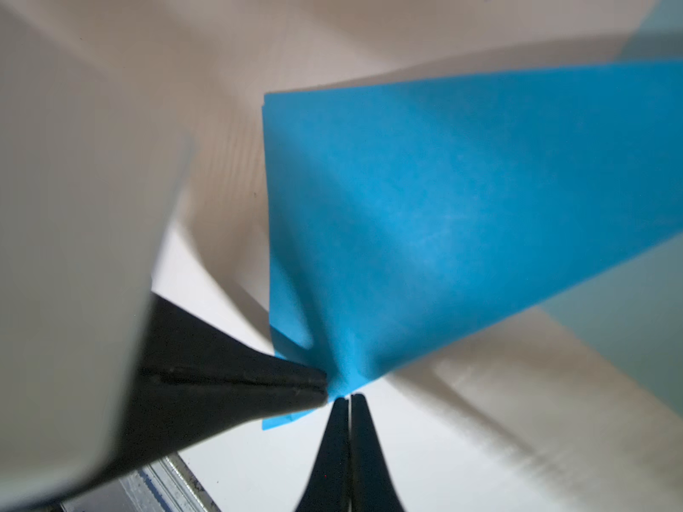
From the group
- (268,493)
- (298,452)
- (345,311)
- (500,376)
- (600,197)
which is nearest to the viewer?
(600,197)

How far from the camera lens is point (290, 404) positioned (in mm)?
97

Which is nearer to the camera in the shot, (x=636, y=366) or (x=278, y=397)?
(x=636, y=366)

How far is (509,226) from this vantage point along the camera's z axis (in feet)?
0.232

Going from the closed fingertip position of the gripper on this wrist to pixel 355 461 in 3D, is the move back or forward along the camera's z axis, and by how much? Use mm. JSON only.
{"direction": "back", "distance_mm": 27}

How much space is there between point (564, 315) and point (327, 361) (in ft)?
0.258

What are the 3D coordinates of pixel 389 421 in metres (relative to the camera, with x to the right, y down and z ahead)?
(0.018, 0.057, 0.107)

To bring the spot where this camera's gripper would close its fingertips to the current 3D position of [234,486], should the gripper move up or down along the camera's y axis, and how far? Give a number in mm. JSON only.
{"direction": "down", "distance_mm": 89}

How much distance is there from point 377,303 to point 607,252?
0.060 m

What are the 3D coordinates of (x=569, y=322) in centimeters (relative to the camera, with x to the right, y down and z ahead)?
(5.7, 1.5, 7.1)

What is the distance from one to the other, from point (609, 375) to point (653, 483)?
29 mm

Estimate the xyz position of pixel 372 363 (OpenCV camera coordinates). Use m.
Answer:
(0.011, 0.036, 0.104)

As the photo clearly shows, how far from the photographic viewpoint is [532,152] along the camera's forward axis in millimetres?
64

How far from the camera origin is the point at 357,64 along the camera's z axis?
7.7 centimetres

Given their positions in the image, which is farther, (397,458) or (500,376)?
(397,458)

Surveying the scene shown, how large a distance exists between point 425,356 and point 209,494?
0.703ft

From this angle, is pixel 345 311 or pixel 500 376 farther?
pixel 345 311

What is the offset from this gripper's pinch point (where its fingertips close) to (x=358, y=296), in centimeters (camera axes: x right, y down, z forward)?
(0.5, -3.7, 0.4)

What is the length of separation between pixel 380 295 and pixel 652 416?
0.232ft

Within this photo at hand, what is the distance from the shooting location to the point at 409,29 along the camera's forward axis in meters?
0.069

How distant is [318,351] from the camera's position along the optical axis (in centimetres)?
11.6

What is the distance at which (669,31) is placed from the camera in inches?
1.97

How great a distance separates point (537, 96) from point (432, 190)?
1.10 inches

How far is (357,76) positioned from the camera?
7.8 cm

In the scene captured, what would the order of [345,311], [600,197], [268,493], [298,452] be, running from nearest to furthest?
[600,197] → [345,311] → [298,452] → [268,493]

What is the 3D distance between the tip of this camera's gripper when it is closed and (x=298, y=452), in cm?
6.9

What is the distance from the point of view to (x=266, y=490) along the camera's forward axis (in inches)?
6.56
